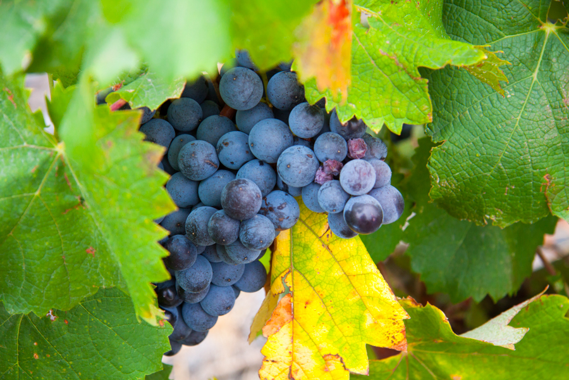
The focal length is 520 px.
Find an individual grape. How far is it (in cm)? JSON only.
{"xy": [241, 88], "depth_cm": 17.1}
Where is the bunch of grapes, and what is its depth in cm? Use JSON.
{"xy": [254, 183], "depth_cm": 17.0}
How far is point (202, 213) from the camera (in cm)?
17.5
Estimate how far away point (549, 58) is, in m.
0.21
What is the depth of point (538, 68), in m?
0.21
